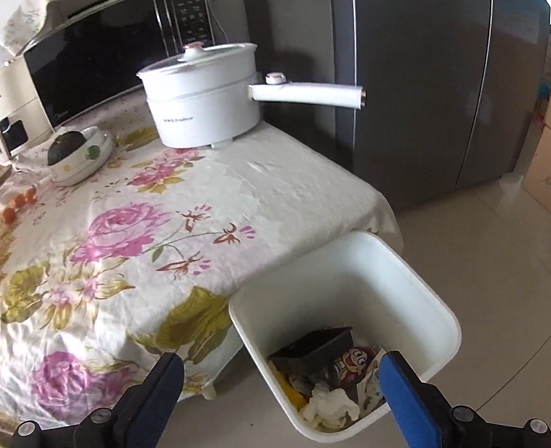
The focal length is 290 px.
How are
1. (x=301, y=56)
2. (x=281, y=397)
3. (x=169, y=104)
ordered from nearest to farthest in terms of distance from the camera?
(x=281, y=397), (x=169, y=104), (x=301, y=56)

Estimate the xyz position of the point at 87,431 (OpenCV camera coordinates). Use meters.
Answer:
(-0.055, 0.055, 0.054)

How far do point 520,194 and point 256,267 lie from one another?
3.677 ft

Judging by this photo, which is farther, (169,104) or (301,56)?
(301,56)

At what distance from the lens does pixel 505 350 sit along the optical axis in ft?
1.50

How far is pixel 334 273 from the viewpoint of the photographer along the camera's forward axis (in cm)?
43.4

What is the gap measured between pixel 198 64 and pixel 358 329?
1.813 ft

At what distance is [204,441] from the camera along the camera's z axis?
41.5 centimetres

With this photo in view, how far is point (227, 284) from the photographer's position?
0.981 ft

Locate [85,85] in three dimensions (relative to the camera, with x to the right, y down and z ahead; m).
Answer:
(-0.451, -0.360, 0.538)

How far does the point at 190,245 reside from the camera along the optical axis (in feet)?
1.13

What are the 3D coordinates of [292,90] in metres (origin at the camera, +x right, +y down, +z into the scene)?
(0.027, -0.238, 0.478)

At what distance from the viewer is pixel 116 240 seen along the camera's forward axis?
0.38 metres

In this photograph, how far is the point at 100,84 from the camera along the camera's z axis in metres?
0.56

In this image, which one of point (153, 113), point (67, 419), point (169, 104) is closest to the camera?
point (67, 419)

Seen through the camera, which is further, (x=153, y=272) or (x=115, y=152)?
(x=115, y=152)

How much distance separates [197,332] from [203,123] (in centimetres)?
36.1

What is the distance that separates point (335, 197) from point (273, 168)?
0.12 metres

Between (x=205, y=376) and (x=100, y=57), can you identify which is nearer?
(x=205, y=376)

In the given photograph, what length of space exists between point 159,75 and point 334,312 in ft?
1.73

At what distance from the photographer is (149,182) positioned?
48.3 cm

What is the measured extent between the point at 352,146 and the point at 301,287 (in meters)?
0.31

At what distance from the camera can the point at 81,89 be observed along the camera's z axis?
54.0 centimetres
